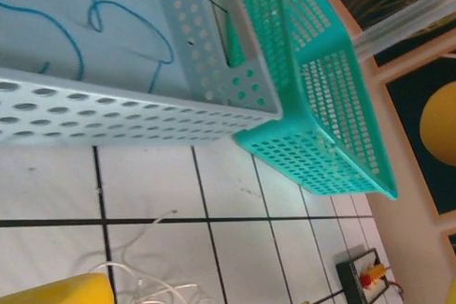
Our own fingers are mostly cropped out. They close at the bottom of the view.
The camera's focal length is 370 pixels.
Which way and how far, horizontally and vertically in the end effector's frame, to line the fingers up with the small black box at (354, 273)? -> 4.2 inches right; 11.3 inches down.
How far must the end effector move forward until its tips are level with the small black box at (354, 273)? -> 12.1 inches.
